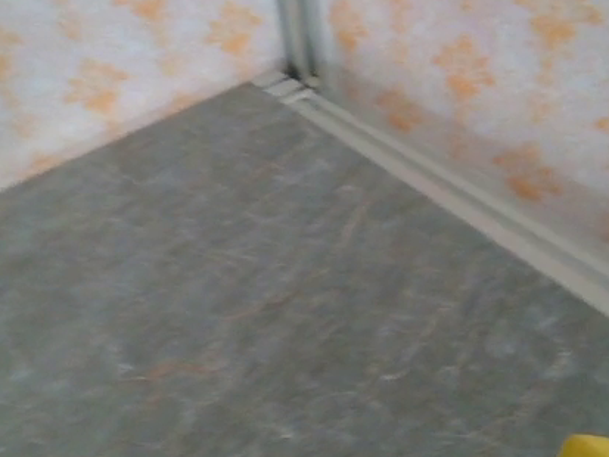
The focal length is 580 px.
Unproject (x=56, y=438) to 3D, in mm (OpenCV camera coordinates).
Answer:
(-127, 108, 282)

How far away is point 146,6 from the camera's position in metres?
0.50

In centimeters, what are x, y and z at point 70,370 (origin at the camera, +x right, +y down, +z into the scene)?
(-13.3, 8.1, 31.5)

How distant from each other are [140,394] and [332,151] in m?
0.24

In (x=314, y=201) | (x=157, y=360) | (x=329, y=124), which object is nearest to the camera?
(x=157, y=360)

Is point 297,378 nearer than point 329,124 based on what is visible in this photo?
Yes

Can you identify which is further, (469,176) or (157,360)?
(469,176)

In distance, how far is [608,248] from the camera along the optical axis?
345mm

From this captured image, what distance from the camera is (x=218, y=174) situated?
1.465 ft

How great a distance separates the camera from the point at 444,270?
341mm

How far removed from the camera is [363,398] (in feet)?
0.92

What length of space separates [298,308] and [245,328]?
32 mm

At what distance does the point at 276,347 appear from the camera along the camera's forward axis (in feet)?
1.02

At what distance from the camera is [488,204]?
0.38 meters

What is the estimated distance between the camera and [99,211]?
42.8 centimetres

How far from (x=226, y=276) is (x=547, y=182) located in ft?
0.78

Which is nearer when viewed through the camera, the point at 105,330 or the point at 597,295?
the point at 597,295

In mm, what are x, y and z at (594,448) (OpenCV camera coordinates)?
(43, 33, 87)

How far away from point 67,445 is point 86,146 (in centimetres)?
30.3

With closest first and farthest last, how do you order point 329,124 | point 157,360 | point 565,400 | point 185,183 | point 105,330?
point 565,400
point 157,360
point 105,330
point 185,183
point 329,124

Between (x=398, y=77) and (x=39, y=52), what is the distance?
0.31 m

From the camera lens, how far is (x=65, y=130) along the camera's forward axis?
1.668ft

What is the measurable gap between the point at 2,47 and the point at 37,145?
0.09 metres
